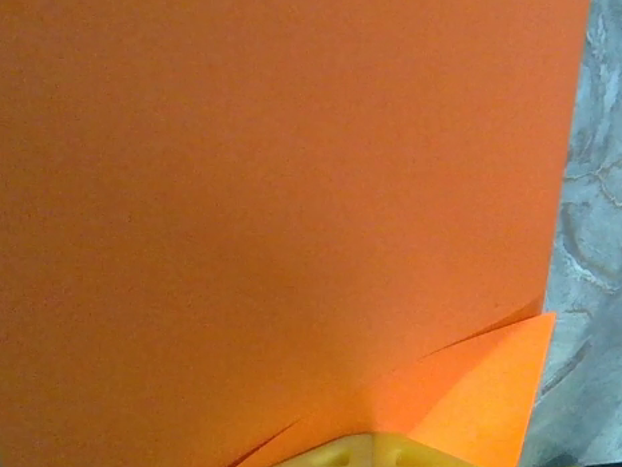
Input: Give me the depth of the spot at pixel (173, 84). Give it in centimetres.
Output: 5.6
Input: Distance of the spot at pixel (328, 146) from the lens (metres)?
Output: 0.069
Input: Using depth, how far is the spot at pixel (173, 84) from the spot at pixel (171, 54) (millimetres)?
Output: 3
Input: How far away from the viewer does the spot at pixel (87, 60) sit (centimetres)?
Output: 5.1
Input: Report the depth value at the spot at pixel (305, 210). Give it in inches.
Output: 2.7
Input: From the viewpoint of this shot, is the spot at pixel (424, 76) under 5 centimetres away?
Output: No
